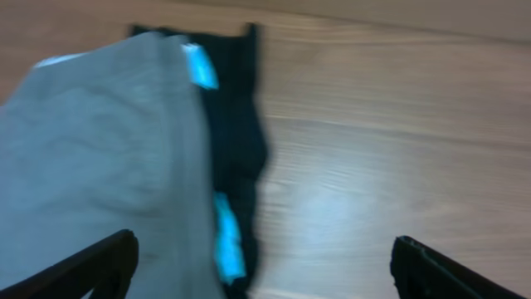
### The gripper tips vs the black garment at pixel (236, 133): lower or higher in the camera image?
In the camera image, the gripper tips appear lower than the black garment at pixel (236, 133).

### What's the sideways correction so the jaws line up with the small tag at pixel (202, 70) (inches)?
It comes to 3.3 inches left.

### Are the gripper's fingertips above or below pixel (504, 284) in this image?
In the image, the gripper's fingertips are above pixel (504, 284).

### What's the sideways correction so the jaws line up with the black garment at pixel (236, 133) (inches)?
It comes to 1.4 inches left.

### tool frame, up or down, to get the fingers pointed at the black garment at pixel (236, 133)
Move the gripper down.

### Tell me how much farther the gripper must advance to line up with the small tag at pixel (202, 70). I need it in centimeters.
28.4 centimeters.

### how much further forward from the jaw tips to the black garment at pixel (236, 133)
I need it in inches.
9.0 inches or so.

